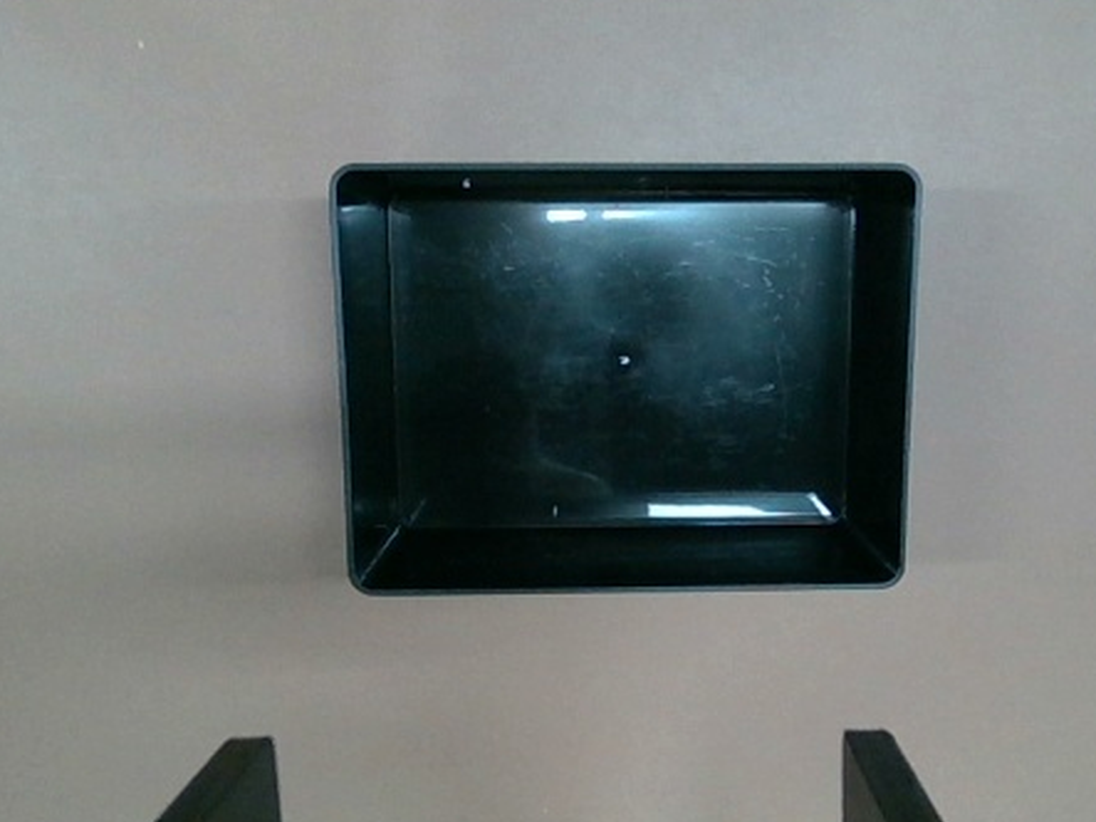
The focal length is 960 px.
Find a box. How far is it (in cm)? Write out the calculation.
Location: (627, 560)
Opposite edges: (342, 380), (909, 380)
Apparent size = 909 - 342 = 567 px
True size: about 33.0 cm
Distance = focal length * true size / apparent size = 960 * 33.0 / 567 = 55.9 cm
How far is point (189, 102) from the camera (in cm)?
60.3
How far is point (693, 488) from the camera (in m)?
0.651
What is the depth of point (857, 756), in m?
0.144
